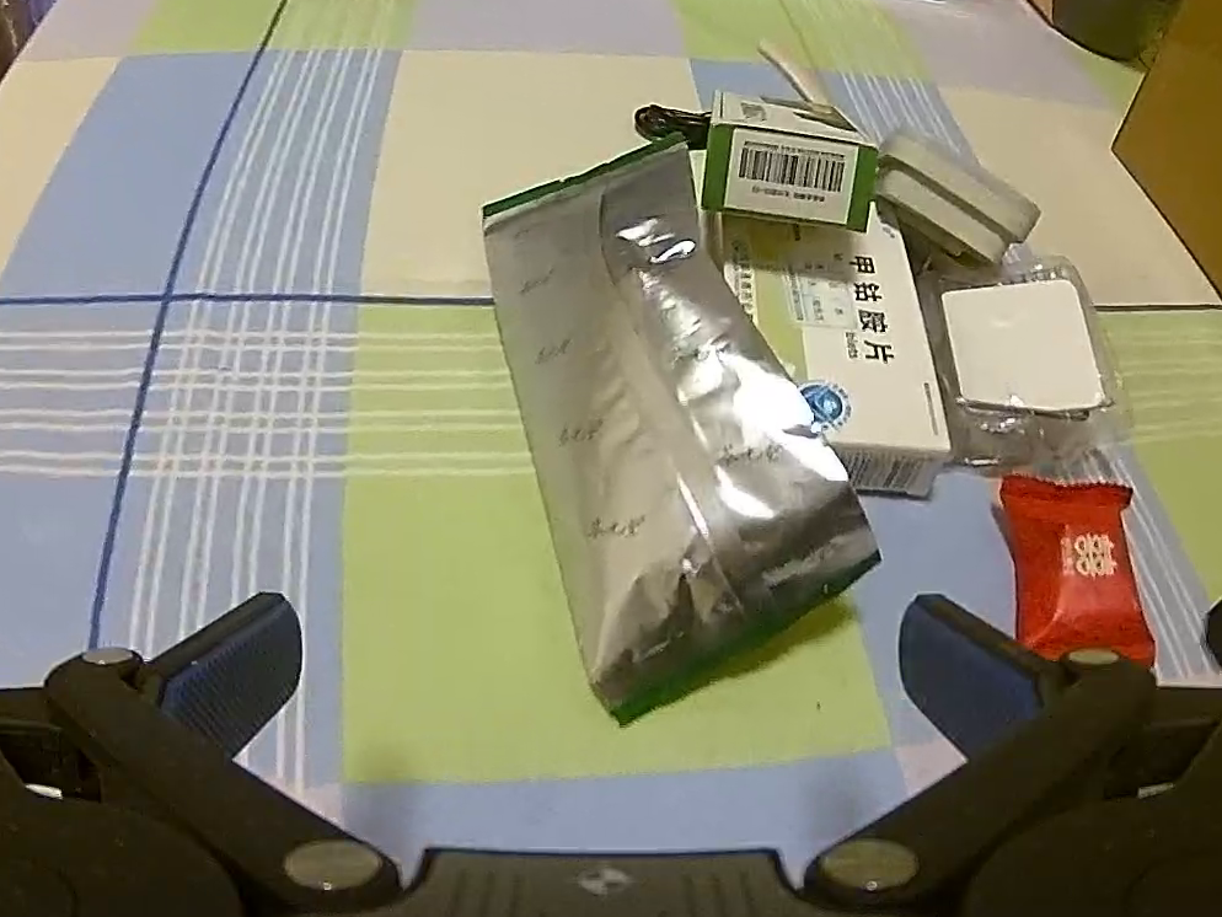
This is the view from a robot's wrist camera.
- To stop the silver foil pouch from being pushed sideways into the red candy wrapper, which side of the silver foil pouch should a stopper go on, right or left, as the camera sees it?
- Right.
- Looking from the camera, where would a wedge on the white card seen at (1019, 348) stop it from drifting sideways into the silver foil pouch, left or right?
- Left.
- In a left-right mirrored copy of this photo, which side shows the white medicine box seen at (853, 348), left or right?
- Left.
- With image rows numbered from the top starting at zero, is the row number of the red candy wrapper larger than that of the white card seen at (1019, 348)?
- Yes.
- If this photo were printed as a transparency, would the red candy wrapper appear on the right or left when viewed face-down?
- Left.
